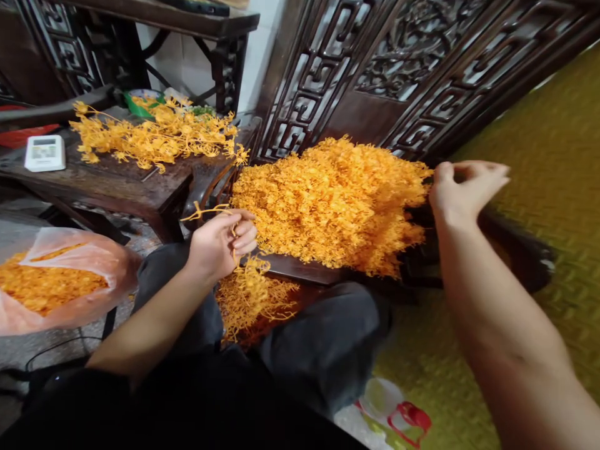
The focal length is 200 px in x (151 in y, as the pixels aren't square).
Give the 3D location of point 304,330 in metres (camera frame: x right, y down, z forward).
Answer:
(0.005, 0.297, 0.433)

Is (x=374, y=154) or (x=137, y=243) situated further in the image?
(x=137, y=243)

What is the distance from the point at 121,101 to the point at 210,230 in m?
0.599

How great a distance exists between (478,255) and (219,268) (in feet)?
1.191

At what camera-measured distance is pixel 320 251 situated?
0.557 metres

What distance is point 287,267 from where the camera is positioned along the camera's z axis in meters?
0.547

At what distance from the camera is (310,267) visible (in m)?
0.547

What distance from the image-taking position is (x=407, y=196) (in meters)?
0.582

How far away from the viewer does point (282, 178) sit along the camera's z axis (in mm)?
511

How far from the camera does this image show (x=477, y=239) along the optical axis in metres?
0.366

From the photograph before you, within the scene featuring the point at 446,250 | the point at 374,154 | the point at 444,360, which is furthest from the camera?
the point at 444,360

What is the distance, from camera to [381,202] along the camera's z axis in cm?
51.5

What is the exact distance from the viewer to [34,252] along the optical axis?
33.2 cm

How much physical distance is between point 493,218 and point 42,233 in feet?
3.500

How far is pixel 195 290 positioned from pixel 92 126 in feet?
1.502

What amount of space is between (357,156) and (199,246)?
0.444 meters

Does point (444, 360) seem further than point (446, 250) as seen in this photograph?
Yes

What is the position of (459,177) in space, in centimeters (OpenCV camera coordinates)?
(24.6, -10.1, 40.4)

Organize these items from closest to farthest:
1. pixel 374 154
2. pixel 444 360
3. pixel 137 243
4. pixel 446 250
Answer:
pixel 446 250 < pixel 374 154 < pixel 444 360 < pixel 137 243

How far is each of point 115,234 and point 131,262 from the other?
0.237 metres

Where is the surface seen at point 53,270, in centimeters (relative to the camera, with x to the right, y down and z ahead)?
(-59.6, 15.1, 33.6)

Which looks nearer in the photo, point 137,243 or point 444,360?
point 444,360

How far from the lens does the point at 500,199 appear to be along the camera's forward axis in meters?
0.602
